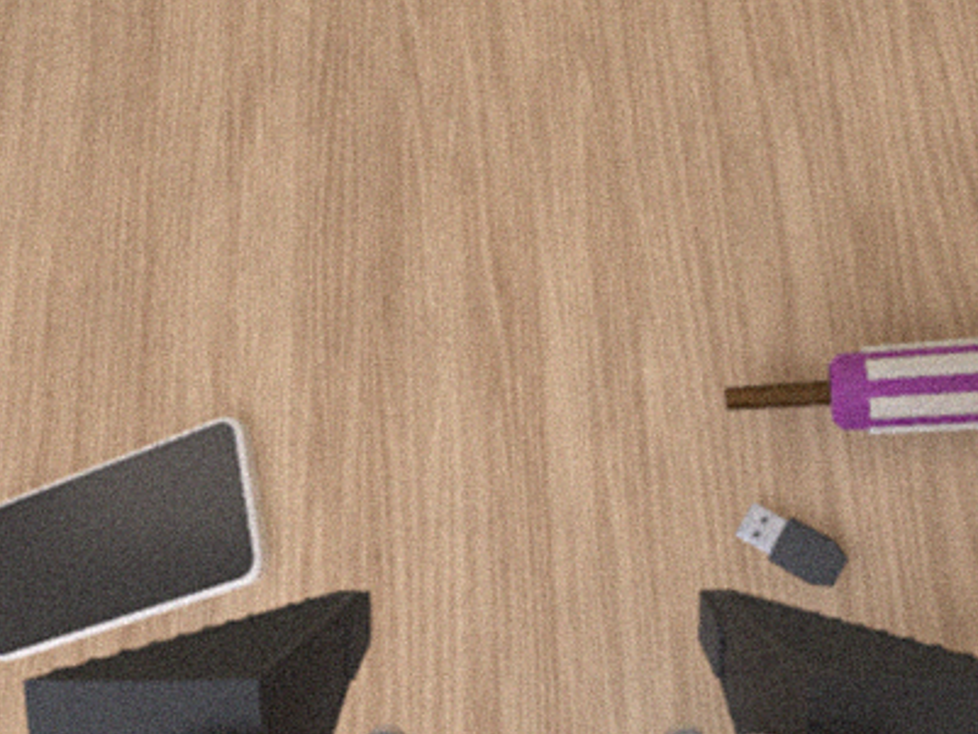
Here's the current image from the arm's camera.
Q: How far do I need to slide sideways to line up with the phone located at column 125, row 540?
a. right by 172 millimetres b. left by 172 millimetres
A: b. left by 172 millimetres
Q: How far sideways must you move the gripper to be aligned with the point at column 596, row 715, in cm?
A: right by 2.0 centimetres
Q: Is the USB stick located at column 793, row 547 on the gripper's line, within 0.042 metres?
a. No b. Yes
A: a. No
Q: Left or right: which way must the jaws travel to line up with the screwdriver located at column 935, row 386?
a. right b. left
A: a. right
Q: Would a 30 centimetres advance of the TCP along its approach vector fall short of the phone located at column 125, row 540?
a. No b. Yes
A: a. No
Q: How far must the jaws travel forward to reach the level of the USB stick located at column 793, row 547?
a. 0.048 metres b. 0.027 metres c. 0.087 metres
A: c. 0.087 metres
